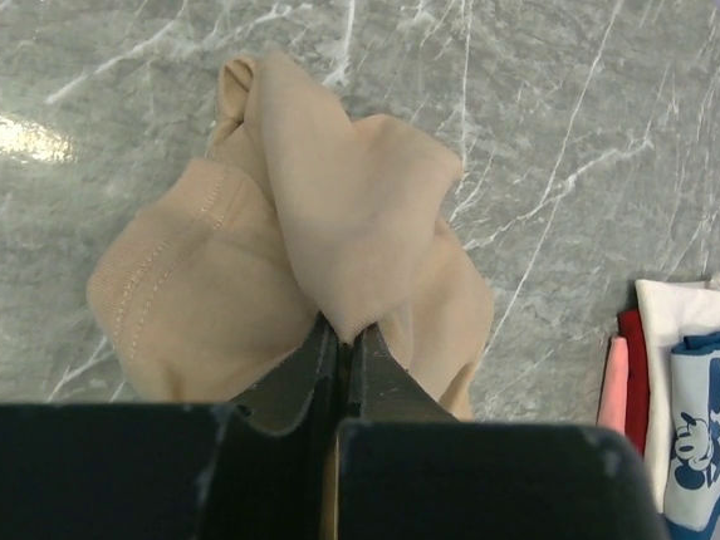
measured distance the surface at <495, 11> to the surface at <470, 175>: 0.137 m
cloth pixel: <349, 211>
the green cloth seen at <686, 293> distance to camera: Not visible
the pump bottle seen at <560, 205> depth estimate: Not in the image
